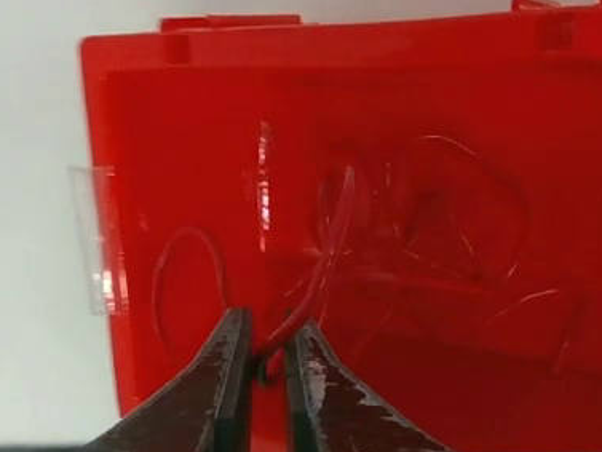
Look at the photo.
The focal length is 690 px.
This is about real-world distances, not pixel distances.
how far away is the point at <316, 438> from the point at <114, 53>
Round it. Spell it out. Fourteen centimetres.
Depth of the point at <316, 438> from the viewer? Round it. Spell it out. Eight centimetres.
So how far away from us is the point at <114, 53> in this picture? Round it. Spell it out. Eighteen centimetres.
